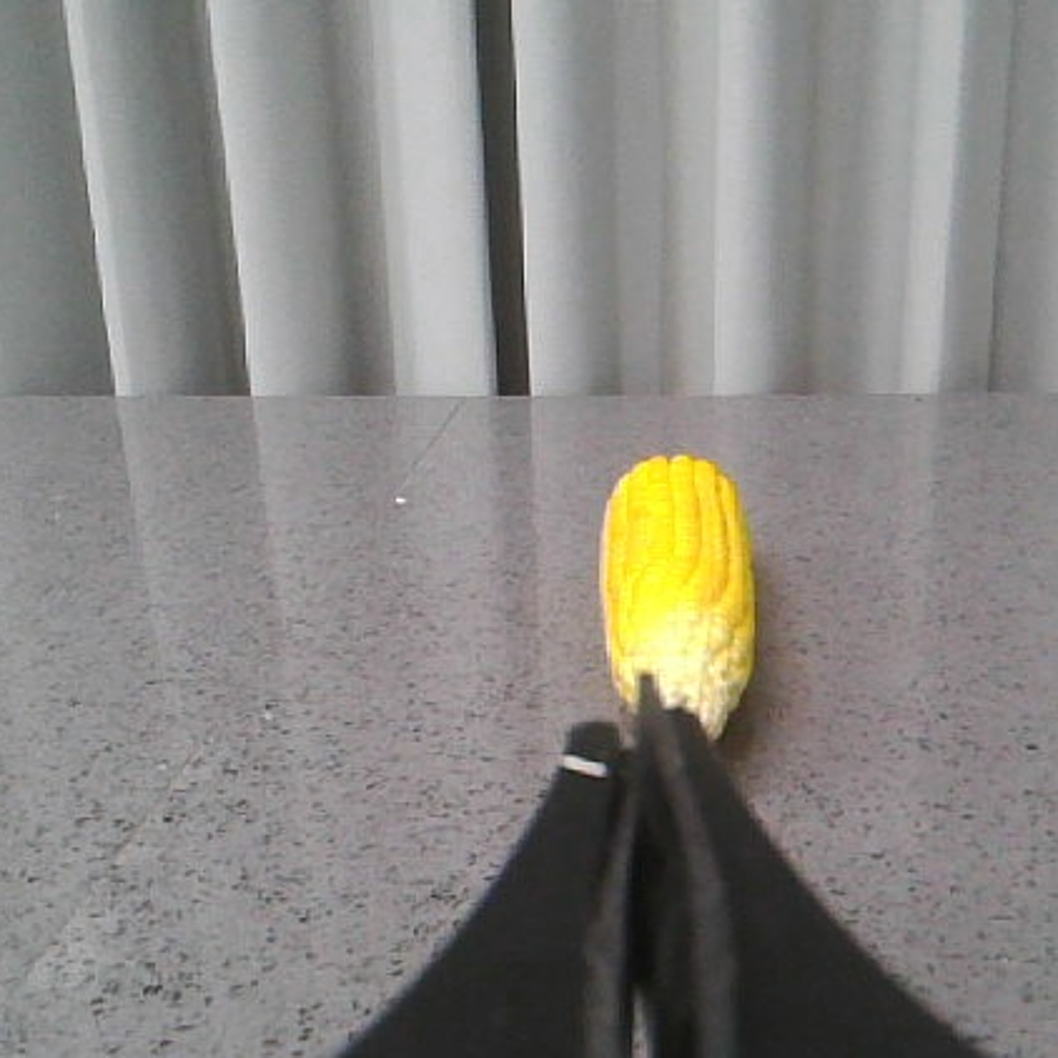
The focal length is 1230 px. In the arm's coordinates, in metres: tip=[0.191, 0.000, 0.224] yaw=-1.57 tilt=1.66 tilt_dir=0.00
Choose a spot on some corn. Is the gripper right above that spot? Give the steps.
Corn: at (675, 580)
Going straight down, the gripper lands: below the image
Gap right in the image ≈ 0.006 m
Gap up in the image ≈ 0.230 m
Image right, in the arm's axes = (cos(yaw), sin(yaw)) = (cos(-1.57), sin(-1.57)) = (0.001, -1.000)
Image up, in the arm's axes = (-sin(yaw), cos(yaw)) = (1.000, 0.001)
Move = gap right × image right + gap up × image up = 0.006 × (0.001, -1.000) + 0.230 × (1.000, 0.001) = (0.230, -0.006) m
Target = tip + move = (0.191, 0.000) + (0.230, -0.006) = (0.421, -0.006) m
Distance to move = √(0.230² + (-0.006)²) = 0.230 m
Lined up (within 0.02 m)? 0.230 ≥ 0.02, so no
